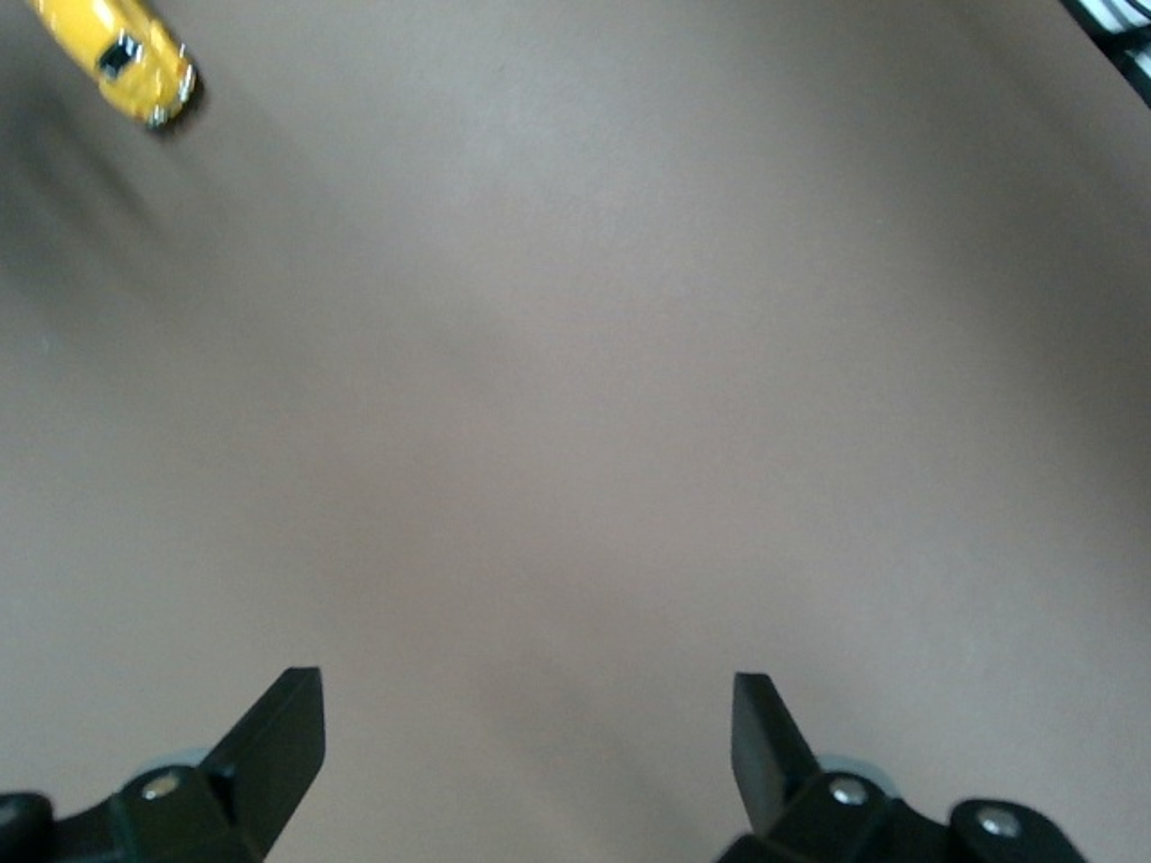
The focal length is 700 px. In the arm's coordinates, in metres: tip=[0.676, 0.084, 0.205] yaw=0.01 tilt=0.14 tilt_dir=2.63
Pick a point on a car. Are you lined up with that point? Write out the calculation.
Car: at (117, 58)
Spot straight below the gripper: (602, 529)
Offset right in the image ≈ -0.244 m
Offset up in the image ≈ 0.245 m
Image right, in the arm's axes = (cos(yaw), sin(yaw)) = (cos(0.01), sin(0.01)) = (1.000, 0.010)
Image up, in the arm's axes = (-sin(yaw), cos(yaw)) = (-0.010, 1.000)
Move = offset right · image right + offset up · image up = -0.244 · (1.000, 0.010) + 0.245 · (-0.010, 1.000) = (-0.246, 0.243) m
Goal = tip + move = (0.676, 0.084) + (-0.246, 0.243) = (0.430, 0.327) m
Distance to move = √((-0.246)² + 0.243²) = 0.346 m
Lined up (within 0.02 m)? 0.346 ≥ 0.02, so no
